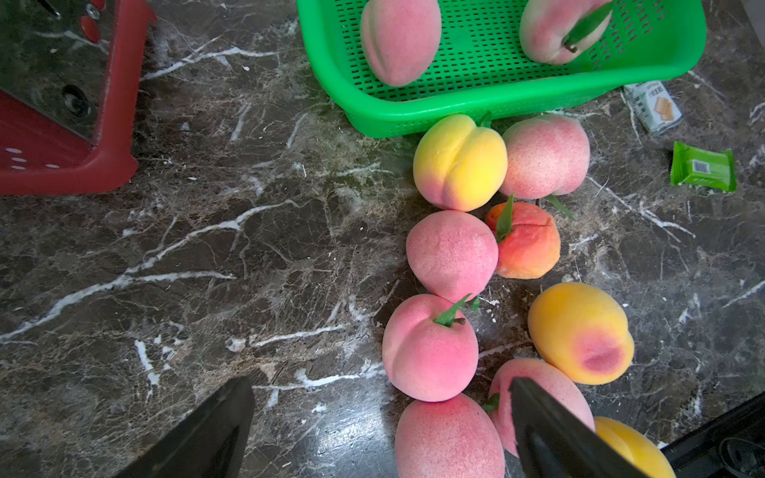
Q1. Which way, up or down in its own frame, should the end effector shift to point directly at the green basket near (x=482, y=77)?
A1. Up.

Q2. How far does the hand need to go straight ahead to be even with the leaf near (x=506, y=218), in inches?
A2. 6.3 in.

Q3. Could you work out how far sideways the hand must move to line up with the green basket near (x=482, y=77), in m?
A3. Right by 0.121 m.

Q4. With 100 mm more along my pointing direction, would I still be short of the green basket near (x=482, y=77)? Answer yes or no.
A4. Yes.

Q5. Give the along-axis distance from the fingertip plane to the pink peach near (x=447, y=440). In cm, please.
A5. 4.8 cm.

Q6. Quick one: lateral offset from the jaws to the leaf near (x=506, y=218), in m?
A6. Right by 0.113 m.

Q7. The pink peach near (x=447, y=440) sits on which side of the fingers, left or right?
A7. Right.

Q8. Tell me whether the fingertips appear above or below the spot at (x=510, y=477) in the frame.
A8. Above.

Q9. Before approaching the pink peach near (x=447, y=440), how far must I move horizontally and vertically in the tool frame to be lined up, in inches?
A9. Right by 1.9 in, down by 4.8 in.

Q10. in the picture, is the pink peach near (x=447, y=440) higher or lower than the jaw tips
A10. Lower.

